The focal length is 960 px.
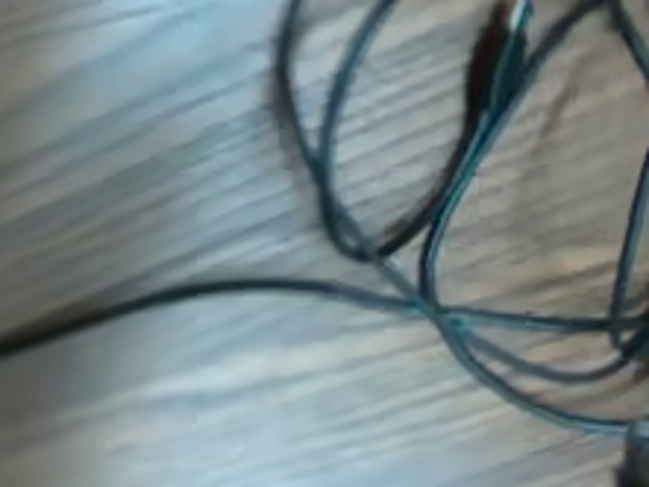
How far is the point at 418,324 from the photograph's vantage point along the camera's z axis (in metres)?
0.354

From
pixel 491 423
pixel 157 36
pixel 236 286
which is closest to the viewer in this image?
pixel 157 36

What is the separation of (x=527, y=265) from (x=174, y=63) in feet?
0.491

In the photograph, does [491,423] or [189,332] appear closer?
[189,332]

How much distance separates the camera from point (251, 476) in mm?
350

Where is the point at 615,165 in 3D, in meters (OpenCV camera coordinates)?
(0.109, -0.030, 0.360)

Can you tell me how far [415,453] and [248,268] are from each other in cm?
9.6

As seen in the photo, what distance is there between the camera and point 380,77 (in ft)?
1.088

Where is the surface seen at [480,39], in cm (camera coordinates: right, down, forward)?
(5.6, -7.3, 33.8)

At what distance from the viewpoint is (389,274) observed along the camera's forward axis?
0.347 meters

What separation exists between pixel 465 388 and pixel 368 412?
0.124 feet

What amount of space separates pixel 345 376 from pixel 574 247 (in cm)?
9.9

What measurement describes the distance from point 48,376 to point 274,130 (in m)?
0.113

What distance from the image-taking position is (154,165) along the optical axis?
0.319 m

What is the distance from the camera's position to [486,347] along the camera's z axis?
0.363 metres

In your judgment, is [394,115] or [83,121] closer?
[83,121]

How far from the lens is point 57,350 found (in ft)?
1.064

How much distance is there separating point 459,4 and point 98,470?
0.206 metres

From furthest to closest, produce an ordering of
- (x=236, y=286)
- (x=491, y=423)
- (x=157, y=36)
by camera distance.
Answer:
(x=491, y=423) → (x=236, y=286) → (x=157, y=36)

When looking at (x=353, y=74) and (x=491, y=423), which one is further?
(x=491, y=423)

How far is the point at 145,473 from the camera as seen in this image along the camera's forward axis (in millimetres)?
341

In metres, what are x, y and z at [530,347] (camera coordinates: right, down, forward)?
(0.077, 0.038, 0.367)

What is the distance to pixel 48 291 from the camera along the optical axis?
319mm
